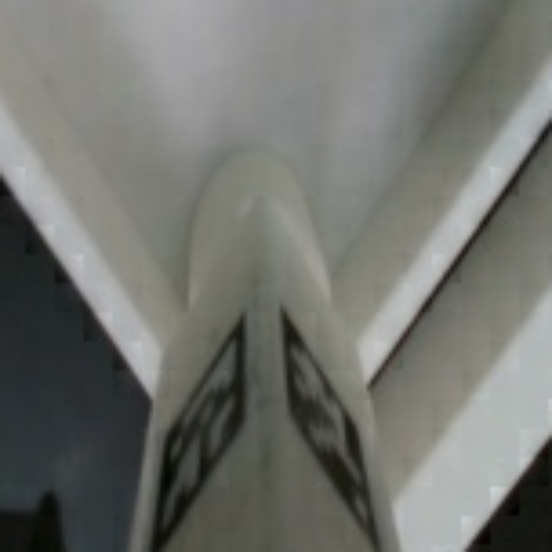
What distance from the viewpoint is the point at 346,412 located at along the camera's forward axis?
101mm

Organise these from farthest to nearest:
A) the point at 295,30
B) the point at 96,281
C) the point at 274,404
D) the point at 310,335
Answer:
the point at 295,30
the point at 96,281
the point at 310,335
the point at 274,404

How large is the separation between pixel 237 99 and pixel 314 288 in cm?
4.2

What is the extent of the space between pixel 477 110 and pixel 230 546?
4.22 inches

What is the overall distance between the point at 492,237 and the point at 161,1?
0.098 metres

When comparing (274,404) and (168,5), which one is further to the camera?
(168,5)

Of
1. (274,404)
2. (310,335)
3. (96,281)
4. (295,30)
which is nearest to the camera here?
(274,404)

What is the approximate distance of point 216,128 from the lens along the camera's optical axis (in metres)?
0.150

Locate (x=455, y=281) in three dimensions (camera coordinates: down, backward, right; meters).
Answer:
(0.001, -0.169, 0.053)

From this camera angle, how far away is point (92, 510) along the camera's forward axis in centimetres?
17.1

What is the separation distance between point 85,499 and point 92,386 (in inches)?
0.84

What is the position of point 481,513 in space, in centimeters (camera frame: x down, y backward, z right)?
(3.5, -15.3, 5.4)

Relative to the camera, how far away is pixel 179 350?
114mm

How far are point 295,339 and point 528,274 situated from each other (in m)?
0.082

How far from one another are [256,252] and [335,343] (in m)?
0.021

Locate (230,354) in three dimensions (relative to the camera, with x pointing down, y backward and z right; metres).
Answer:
(0.007, -0.093, -0.007)

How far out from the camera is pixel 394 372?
171mm

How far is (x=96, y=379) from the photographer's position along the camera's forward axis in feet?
0.534

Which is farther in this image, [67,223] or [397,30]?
[397,30]

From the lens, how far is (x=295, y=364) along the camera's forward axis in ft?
0.296

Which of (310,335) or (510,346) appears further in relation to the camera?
(510,346)

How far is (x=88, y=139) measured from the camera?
14.5 cm

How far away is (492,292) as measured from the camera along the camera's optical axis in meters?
0.156
